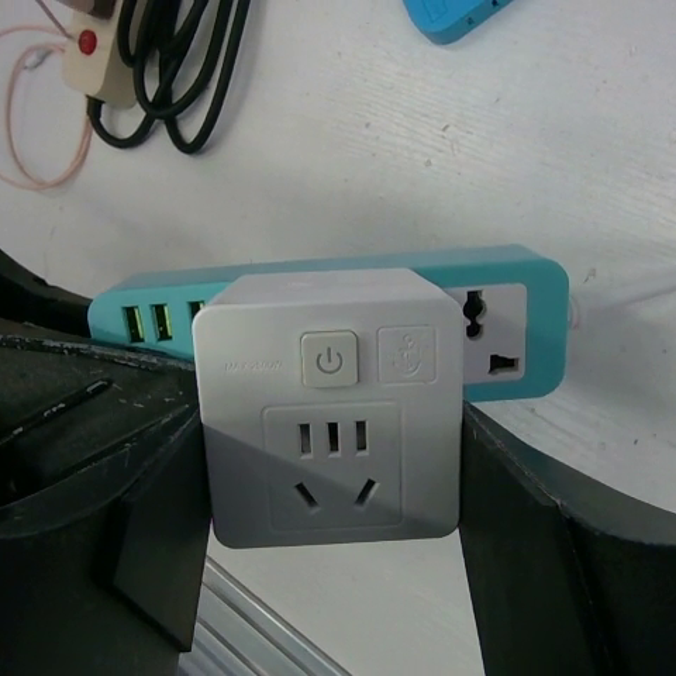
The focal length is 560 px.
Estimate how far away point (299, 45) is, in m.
0.311
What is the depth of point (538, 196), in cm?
25.6
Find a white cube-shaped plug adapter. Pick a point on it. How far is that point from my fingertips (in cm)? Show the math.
Where the fingertips would meet: at (335, 413), depth ≈ 14.9 cm
White cube-shaped plug adapter: at (331, 379), depth ≈ 11.8 cm
Ahead = object depth - fingertip depth = 11.8 - 14.9 = -3.1 cm
Right of the fingertips ≈ -0.1 cm
Down from the fingertips ≈ -1.1 cm
Total distance = sqrt(ahead^2 + right^2 + down^2) = sqrt((-3.1)^2 + (-0.1)^2 + (-1.1)^2) = 3.3 cm
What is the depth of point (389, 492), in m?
0.125
